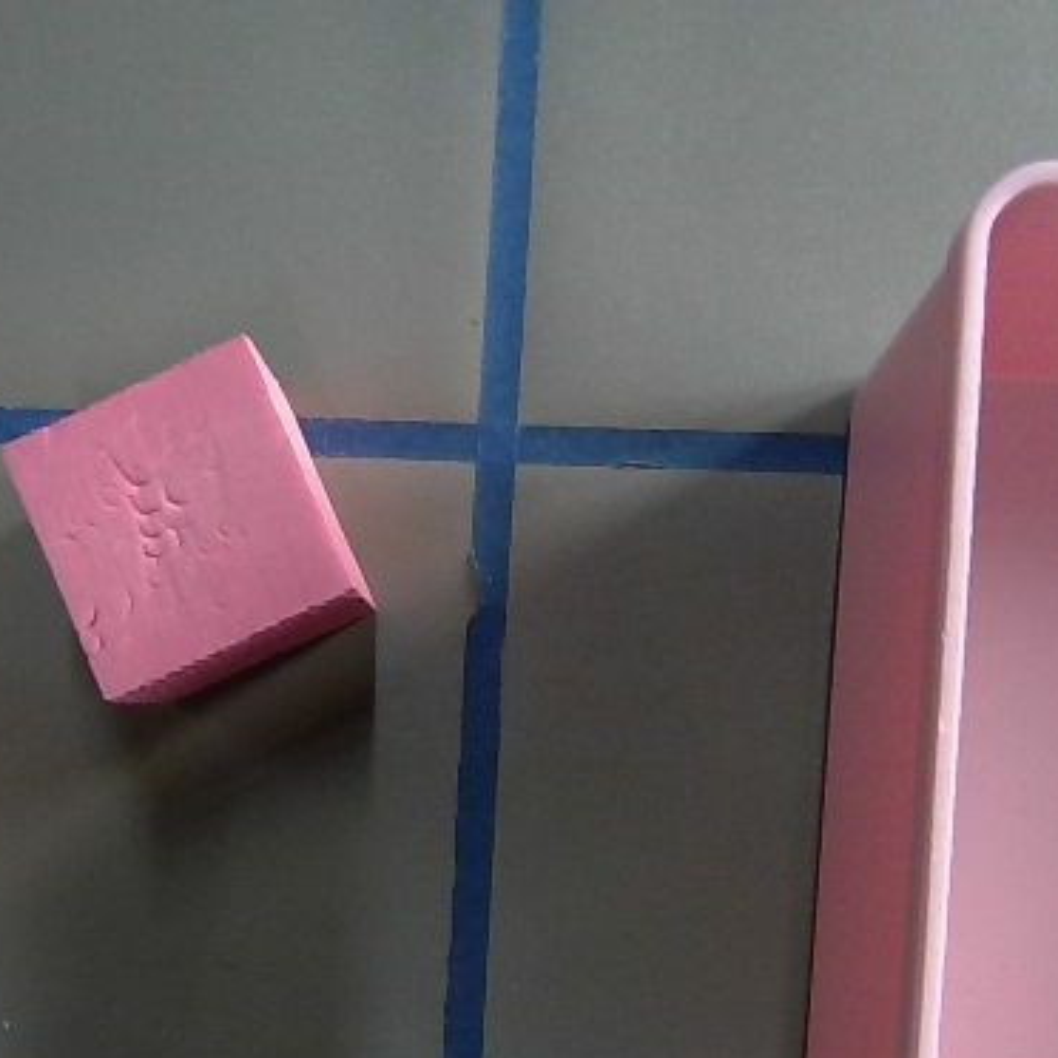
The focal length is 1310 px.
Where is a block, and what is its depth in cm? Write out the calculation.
Location: (174, 499)
Edge pixels: (57, 583), (313, 472)
Apparent size = √((313 - 57)² + (583 - 472)²) = 279 px
Real size ≈ 6.1 cm
Distance from the camera = focal length · real size / apparent size = 1310 · 6.1 / 279 = 28.6 cm
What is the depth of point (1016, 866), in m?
0.322
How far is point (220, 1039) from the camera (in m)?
0.339
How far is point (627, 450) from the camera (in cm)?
33.5
